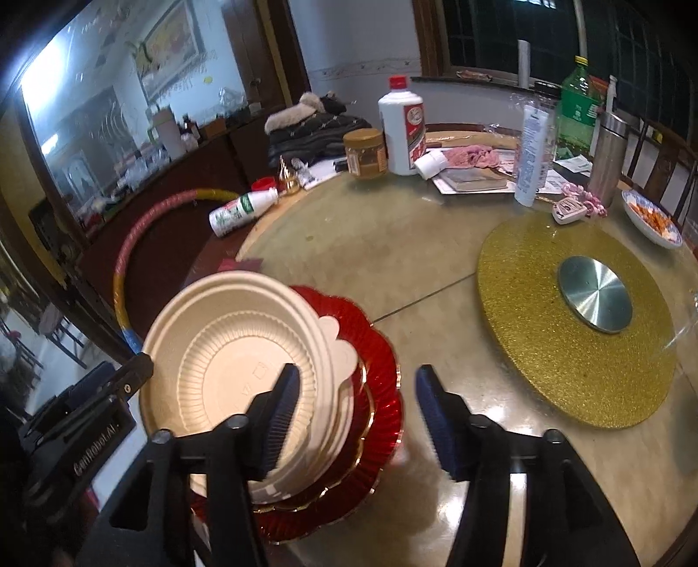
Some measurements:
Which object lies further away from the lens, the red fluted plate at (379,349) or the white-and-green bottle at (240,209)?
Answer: the white-and-green bottle
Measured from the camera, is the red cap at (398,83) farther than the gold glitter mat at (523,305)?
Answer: yes
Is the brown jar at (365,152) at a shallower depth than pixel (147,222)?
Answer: yes
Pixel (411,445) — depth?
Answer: 206 mm
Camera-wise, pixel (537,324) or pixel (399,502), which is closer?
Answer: pixel (399,502)
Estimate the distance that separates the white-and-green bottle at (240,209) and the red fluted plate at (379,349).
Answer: 412 mm
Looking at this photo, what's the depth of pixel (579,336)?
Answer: 210 mm
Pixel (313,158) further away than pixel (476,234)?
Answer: yes
